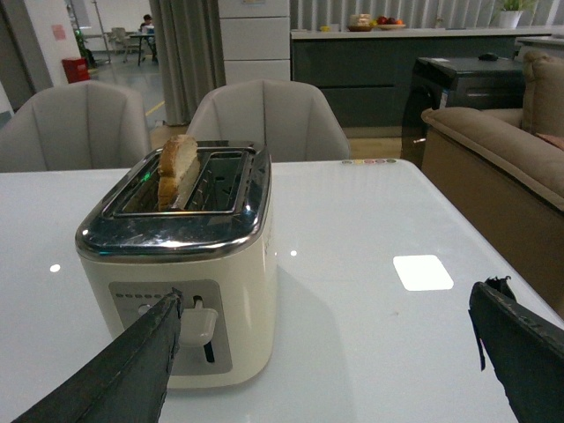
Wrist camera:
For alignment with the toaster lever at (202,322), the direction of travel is left.
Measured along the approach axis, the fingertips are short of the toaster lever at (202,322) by 10 cm.
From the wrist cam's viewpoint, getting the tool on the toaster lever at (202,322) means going down.
